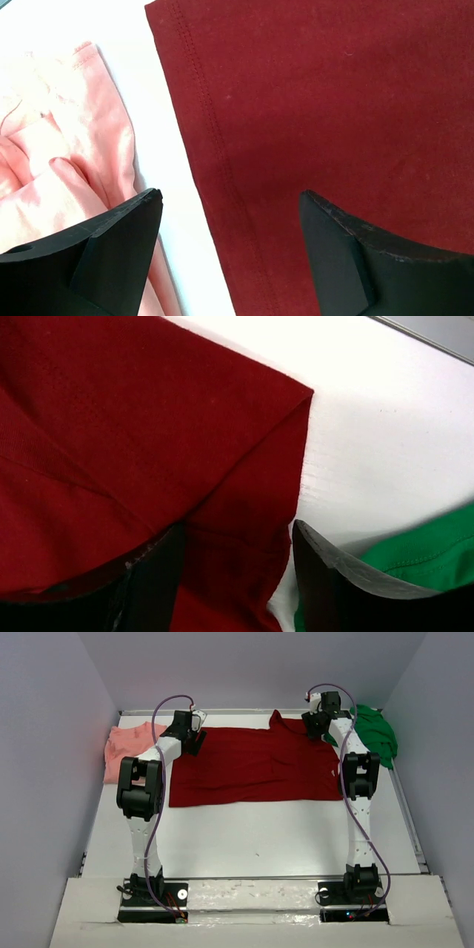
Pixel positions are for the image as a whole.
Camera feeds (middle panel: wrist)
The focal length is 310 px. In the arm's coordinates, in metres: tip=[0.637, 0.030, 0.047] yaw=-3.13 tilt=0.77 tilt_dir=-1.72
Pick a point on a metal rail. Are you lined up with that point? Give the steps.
Metal rail: at (419, 321)
Going straight down, the gripper lands at: (237, 526)
Gap right in the image ≈ 0.093 m
Gap up in the image ≈ 0.100 m
Image right, in the arm's axes = (cos(yaw), sin(yaw)) = (cos(-3.13), sin(-3.13)) = (-1.000, -0.012)
Image up, in the arm's axes = (-sin(yaw), cos(yaw)) = (0.012, -1.000)
Move = gap right * image right + gap up * image up = 0.093 * (-1.000, -0.012) + 0.100 * (0.012, -1.000) = (-0.092, -0.101) m
Target = tip + move = (0.637, 0.030) + (-0.092, -0.101) = (0.545, -0.071) m
Distance to move = sqrt((-0.092)^2 + (-0.101)^2) = 0.137 m
Lined up (within 0.02 m)? 0.137 >= 0.02, so no
